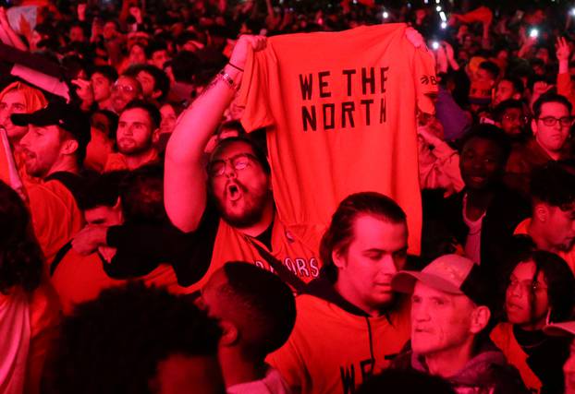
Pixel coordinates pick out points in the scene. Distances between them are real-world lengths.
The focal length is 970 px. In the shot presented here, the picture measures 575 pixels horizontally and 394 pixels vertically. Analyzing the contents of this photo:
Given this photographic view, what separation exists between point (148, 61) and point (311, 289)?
7.49m

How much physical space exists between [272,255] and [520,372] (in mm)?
1163

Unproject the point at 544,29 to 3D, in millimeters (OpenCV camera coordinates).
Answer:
(4843, -3159, 18328)

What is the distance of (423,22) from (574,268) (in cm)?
1341

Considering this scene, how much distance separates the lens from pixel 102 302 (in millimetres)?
1971

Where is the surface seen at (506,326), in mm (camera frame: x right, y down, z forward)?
(913, 541, 4055)

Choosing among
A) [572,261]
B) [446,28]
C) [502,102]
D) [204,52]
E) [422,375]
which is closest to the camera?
[422,375]

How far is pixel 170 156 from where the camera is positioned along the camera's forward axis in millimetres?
4062

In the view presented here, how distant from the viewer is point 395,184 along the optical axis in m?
4.73

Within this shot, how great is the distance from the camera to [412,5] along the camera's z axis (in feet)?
65.9

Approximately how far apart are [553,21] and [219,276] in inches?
681

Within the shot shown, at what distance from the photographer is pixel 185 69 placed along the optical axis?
9.52 metres

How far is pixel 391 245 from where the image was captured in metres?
3.87

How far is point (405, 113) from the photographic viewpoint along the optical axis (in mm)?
4703

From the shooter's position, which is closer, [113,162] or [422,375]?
[422,375]

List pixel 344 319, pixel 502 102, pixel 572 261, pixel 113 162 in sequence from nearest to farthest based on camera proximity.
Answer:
1. pixel 344 319
2. pixel 572 261
3. pixel 113 162
4. pixel 502 102

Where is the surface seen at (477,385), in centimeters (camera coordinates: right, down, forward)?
(62, 62, 318)

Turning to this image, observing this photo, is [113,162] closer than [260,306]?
No

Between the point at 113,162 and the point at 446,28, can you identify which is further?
the point at 446,28

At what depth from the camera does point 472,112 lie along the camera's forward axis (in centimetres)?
939

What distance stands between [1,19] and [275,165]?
3213 millimetres

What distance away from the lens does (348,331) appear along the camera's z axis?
3.89m

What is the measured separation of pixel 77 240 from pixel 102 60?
24.9 ft
